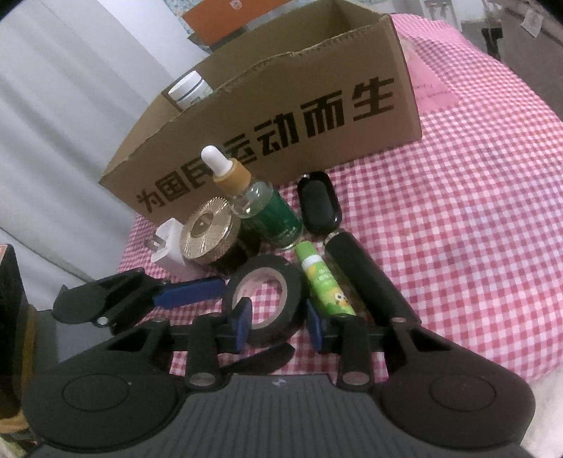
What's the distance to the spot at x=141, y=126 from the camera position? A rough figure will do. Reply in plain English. The spot at x=141, y=126 is at a depth of 30 cm.
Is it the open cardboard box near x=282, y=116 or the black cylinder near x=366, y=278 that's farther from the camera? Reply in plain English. Ranking the open cardboard box near x=282, y=116 and the black cylinder near x=366, y=278 by depth, the farther comes out as the open cardboard box.
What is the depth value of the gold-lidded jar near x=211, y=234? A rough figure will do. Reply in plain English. The estimated depth of the gold-lidded jar near x=211, y=234 from the camera is 20 cm.
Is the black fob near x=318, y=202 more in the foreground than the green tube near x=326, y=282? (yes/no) no
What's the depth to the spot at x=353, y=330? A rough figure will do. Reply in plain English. The distance between the lens and the spot at x=353, y=330 is 9 cm.
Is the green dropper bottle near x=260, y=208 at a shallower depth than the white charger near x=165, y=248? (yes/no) yes
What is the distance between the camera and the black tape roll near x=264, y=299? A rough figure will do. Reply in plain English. Relative to the camera, the black tape roll near x=264, y=299 sits at a depth of 19 cm.
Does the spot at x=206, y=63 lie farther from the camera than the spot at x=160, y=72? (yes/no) no
